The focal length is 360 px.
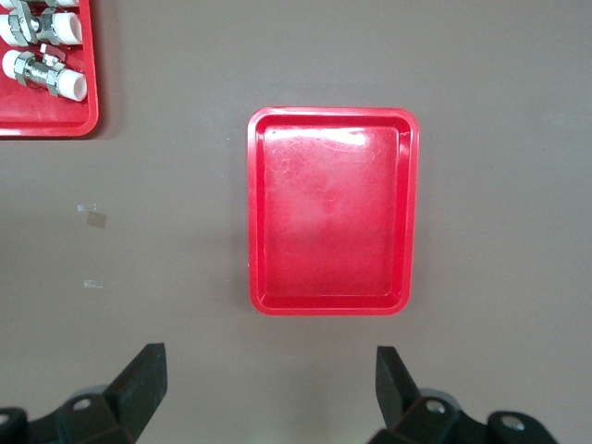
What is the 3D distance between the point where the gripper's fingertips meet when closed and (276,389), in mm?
539

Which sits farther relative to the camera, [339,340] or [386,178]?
[339,340]

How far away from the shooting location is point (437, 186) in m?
0.592

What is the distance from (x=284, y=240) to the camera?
601 mm

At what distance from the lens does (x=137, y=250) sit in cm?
60.3

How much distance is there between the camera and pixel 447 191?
23.35 inches

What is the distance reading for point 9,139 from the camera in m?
0.570

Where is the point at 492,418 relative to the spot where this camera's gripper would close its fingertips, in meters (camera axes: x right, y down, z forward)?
(0.065, -0.005, -0.065)

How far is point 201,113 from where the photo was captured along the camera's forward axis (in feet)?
1.868

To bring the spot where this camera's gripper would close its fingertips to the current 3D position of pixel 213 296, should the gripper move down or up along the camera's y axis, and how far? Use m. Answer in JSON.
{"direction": "down", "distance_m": 0.066}

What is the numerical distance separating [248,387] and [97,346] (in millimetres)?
277

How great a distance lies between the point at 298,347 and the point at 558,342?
1.534 feet

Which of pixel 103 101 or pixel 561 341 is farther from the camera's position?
pixel 561 341

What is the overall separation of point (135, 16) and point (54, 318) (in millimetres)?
521

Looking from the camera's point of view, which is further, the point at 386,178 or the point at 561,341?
the point at 561,341

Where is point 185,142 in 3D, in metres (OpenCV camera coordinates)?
(-0.182, -0.130, 0.576)

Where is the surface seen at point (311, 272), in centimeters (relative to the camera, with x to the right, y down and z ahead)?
(2.2, 8.3, 61.0)

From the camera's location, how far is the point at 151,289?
61.4 centimetres

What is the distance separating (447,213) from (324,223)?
0.207 metres

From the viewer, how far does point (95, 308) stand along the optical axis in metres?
0.617

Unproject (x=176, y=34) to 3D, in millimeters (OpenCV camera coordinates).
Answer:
(-189, -292, 550)

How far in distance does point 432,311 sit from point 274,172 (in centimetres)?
36.5

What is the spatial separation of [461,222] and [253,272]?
0.356 meters

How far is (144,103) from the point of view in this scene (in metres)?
0.565

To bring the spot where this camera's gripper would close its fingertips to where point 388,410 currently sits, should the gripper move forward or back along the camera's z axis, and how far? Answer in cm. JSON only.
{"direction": "back", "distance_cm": 3.6}
